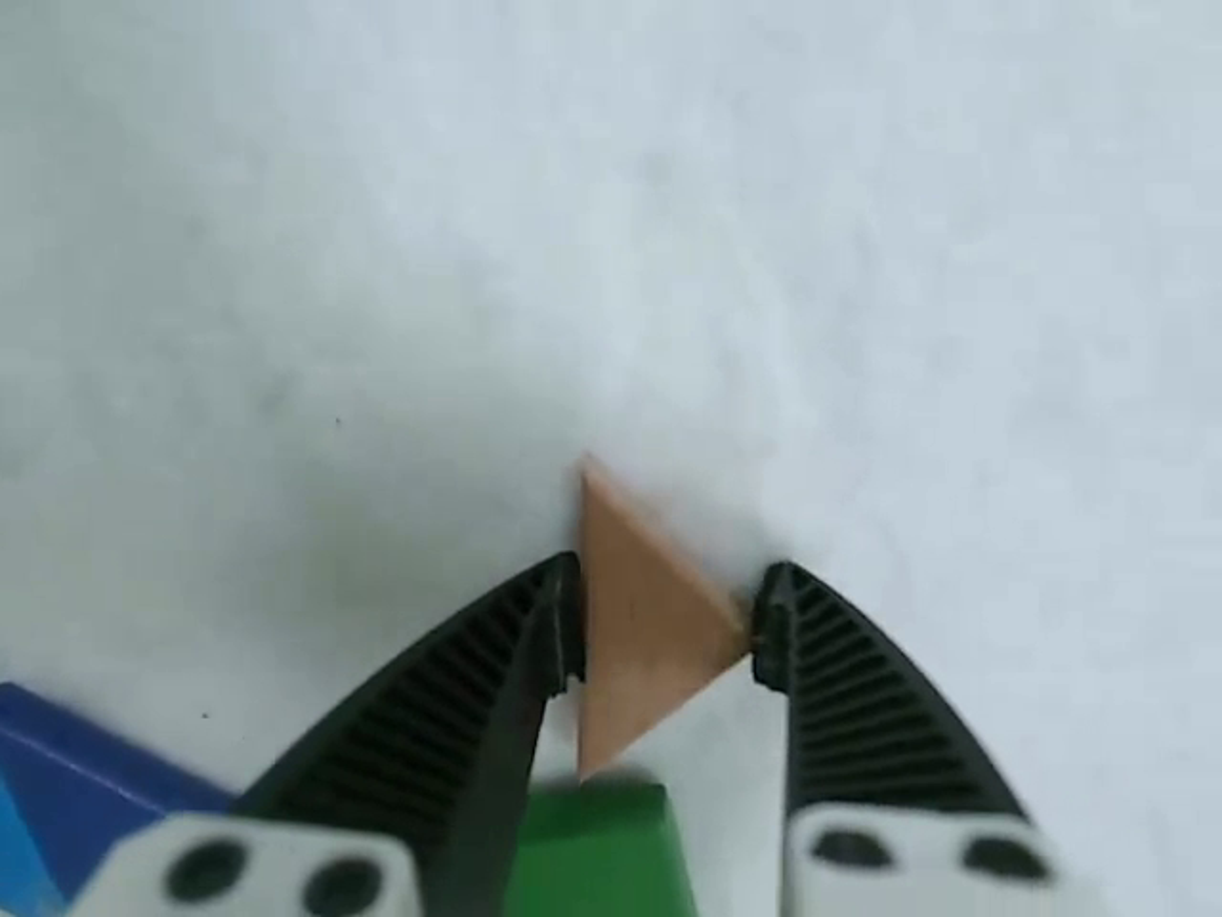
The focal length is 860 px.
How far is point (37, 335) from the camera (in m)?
0.111
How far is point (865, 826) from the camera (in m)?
0.077
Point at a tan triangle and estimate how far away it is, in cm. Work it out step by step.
Location: (663, 631)
Edge pixels: (586, 620), (742, 622)
Apparent size = √((742 − 586)² + (622 − 620)²) = 156 px
Real size ≈ 2.2 cm
Depth = focal length × real size / apparent size = 860 × 2.2 / 156 = 12.1 cm
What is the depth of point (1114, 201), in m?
0.098
